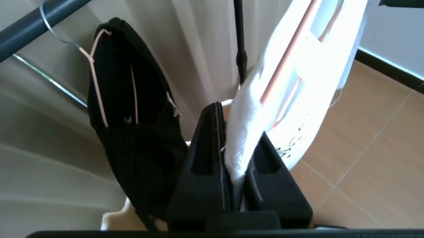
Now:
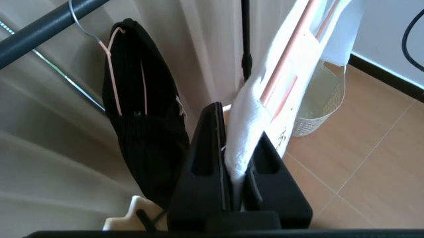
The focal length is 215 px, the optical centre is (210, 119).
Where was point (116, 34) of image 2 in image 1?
[100, 37]
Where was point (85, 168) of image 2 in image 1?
[80, 171]
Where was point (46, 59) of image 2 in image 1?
[29, 64]
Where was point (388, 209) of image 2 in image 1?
[386, 201]
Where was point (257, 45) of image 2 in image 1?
[252, 39]
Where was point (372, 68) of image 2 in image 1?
[370, 59]
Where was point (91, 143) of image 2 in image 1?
[84, 146]
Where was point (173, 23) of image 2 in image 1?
[164, 20]
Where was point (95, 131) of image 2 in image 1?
[87, 135]
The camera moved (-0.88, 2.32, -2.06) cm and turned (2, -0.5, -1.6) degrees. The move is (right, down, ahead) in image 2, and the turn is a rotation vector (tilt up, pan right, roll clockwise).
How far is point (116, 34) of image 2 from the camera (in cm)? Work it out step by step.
Match in image 1: (100, 37)
Lens distortion: small
With the camera's turn undone = (100, 37) rotated by (-2, 0.5, 1.6) degrees = (106, 43)
Disparity in x = 106 - 116 = -10 px
Pixels from centre = 106 - 210 = -104 px
Depth = (focal length × move right - pixels from centre × move ahead) / disparity = (215 × (-0.88) - (-104) × (-2.06)) / (-10) = (-189.2 - 214.24) / (-10) = -403.44 / (-10) = 40.3 cm
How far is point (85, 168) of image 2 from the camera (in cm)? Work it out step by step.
Match in image 1: (80, 171)
Lens distortion: small
With the camera's turn undone = (80, 171) rotated by (-2, 0.5, 1.6) degrees = (80, 175)
Disparity in y = 175 - 168 = 7 px, too small to triangulate
Depth by eye ≈ 82.4 cm
